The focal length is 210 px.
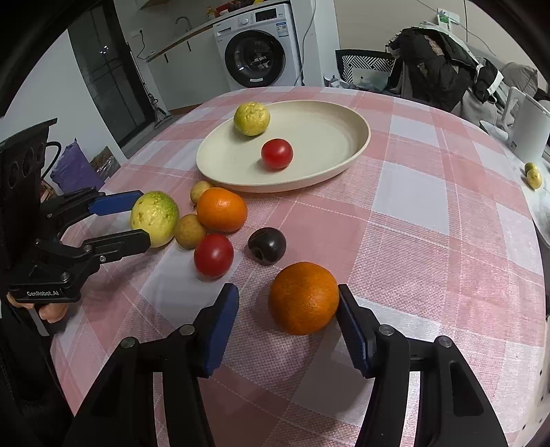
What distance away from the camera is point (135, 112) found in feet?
4.997

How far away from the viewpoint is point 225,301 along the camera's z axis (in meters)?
0.089

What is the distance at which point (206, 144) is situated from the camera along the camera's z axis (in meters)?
0.205

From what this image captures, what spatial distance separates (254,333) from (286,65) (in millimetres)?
1514

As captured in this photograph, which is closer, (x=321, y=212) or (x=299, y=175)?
(x=321, y=212)

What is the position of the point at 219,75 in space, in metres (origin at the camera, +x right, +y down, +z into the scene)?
(-0.566, -1.417, 1.377)

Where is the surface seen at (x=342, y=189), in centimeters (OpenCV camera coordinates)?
(4.7, -3.8, 16.1)

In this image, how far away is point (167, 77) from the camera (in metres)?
1.504

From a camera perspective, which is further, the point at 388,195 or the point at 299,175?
the point at 299,175

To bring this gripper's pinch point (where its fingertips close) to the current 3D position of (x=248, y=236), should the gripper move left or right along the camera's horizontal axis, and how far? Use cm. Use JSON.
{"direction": "left", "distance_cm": 2.6}

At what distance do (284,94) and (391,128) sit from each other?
226mm

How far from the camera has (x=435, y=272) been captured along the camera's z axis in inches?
4.23

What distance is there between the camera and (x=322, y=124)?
0.714 feet

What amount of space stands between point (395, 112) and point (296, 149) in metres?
0.179

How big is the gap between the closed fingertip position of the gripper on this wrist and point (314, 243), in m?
0.038

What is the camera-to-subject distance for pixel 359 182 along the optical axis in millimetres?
163

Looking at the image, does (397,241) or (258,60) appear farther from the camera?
(258,60)

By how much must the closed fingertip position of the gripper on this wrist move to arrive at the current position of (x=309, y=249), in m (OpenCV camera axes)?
(0.015, -0.029, 0.005)

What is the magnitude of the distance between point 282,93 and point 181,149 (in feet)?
0.724

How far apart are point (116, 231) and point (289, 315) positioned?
0.760 ft

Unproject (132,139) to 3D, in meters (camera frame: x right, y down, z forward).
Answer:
(-1.600, -1.040, 1.619)

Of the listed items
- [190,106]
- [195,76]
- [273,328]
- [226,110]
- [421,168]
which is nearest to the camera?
[273,328]

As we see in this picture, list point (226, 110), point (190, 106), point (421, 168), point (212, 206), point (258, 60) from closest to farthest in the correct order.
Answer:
point (212, 206)
point (421, 168)
point (226, 110)
point (258, 60)
point (190, 106)

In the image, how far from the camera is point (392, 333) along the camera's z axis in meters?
0.071

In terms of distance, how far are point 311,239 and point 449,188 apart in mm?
139

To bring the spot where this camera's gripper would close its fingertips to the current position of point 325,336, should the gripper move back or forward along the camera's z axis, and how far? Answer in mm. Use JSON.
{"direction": "back", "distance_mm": 28}

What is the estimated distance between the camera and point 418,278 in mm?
108
